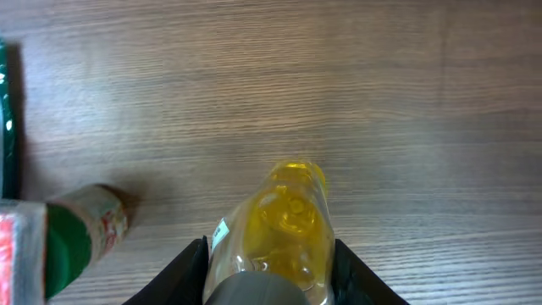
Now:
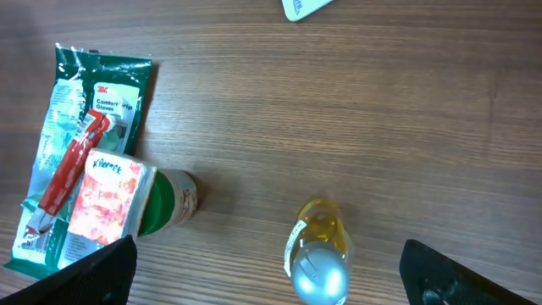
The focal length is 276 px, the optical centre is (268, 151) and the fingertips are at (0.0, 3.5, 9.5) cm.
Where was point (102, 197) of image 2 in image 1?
out of view
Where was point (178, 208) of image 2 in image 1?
[99, 242]
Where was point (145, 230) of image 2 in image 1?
[54, 290]
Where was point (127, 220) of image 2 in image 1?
[16, 295]
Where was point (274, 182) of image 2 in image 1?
[217, 176]
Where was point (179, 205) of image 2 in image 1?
[100, 238]
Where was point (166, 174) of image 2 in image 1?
[70, 204]
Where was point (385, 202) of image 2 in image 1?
[346, 174]
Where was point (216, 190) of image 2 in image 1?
[147, 199]
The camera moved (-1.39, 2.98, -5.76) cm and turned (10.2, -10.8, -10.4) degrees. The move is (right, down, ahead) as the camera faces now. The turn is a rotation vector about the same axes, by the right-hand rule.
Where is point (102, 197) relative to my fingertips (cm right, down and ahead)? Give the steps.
Match in image 1: out of view, so can't triangulate
Estimated depth: about 22.8 cm
Right of the camera = (x - centre x) * depth / focal length = (102 - 268) * 22.8 / 276 = -13.7 cm
Down from the camera = (y - centre y) * depth / focal length = (197 - 151) * 22.8 / 276 = 3.8 cm
From the fingertips = (right, down, depth) - fingertips = (-13.7, 3.8, 22.8) - (0.0, 3.5, 9.5) = (-13.7, 0.3, 13.3) cm
Would the fingertips close on that exact spot? no
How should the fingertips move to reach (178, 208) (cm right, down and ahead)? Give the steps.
Match in image 1: (99, 242)
Lens distortion: small
Without the rotation = (99, 242) rotated by (-10.2, 10.8, 10.4) degrees = (139, 261)
Parallax in y = 261 - 208 = 53 px
Pixels from centre = 261 - 151 = 110 px
Depth = (focal length * move down - pixels from centre * move ahead) / parallax = (276 * 2.98 - 110 * (-5.76)) / 53 = (822.48 - (-633.6)) / 53 = 1456.08 / 53 = 27.5 cm
Right of the camera = (x - centre x) * depth / focal length = (178 - 268) * 27.5 / 276 = -9.0 cm
Down from the camera = (y - centre y) * depth / focal length = (208 - 151) * 27.5 / 276 = 5.7 cm
From the fingertips = (right, down, depth) - fingertips = (-9.0, 5.7, 27.5) - (0.0, 3.5, 9.5) = (-9.0, 2.2, 18.0) cm
Would the fingertips close on that exact spot? no
